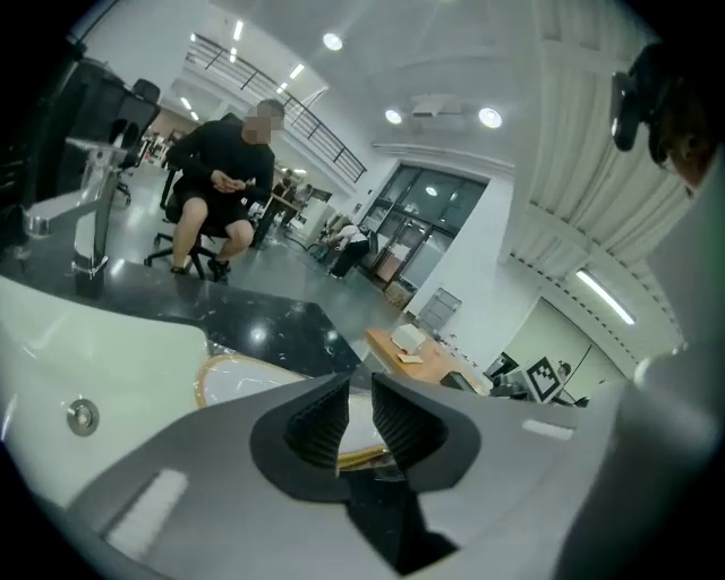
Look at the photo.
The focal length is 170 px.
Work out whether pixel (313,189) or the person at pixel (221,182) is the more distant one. pixel (313,189)
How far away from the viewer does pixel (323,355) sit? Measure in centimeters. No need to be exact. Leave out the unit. 31
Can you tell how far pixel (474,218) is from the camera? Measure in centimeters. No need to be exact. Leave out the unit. 356
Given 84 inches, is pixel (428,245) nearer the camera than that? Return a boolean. false
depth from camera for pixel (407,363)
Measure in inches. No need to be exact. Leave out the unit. 29
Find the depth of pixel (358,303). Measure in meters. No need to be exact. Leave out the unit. 2.76
